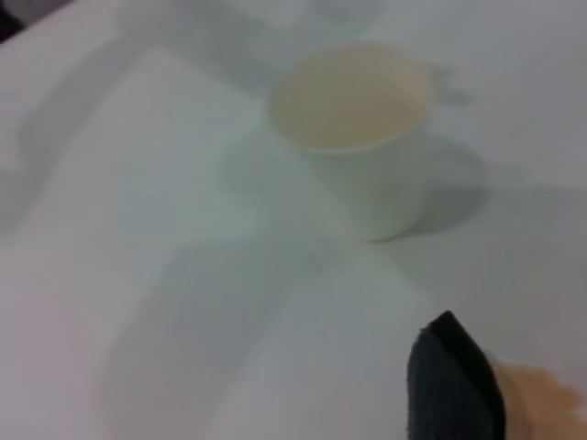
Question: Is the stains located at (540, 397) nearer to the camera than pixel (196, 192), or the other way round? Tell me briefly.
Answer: The stains located at (540, 397).

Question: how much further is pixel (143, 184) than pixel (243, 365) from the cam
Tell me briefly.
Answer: Approximately 0.095 m.

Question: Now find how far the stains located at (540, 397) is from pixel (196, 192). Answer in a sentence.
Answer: It comes to 0.229 m.

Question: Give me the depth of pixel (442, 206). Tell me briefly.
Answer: Somewhere near 0.304 m.

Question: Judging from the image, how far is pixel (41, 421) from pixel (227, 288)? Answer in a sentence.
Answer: The distance is about 0.119 m.

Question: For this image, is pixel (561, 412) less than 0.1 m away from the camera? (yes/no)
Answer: no

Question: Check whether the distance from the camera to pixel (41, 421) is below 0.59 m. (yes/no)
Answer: yes

